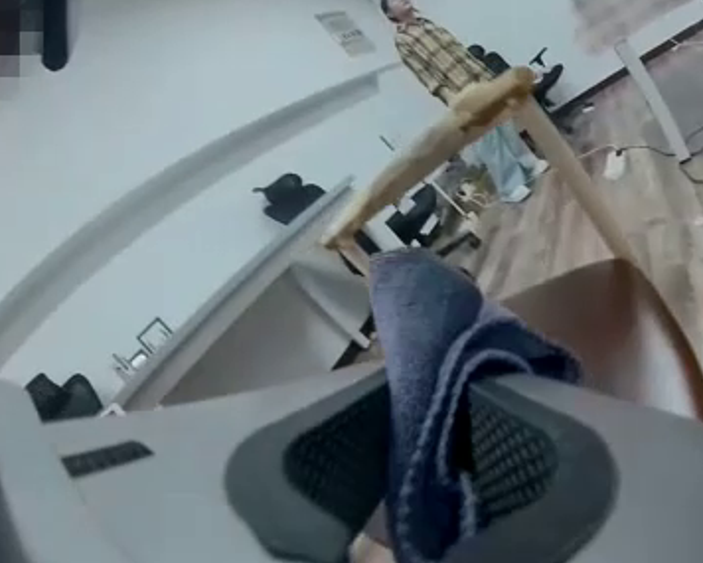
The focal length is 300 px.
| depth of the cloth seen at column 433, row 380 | 89 millimeters |
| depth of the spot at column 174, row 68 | 1517 millimeters |
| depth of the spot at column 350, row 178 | 904 millimeters |
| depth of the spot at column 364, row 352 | 1846 millimeters |
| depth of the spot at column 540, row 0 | 1467 millimeters |
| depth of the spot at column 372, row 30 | 2404 millimeters |
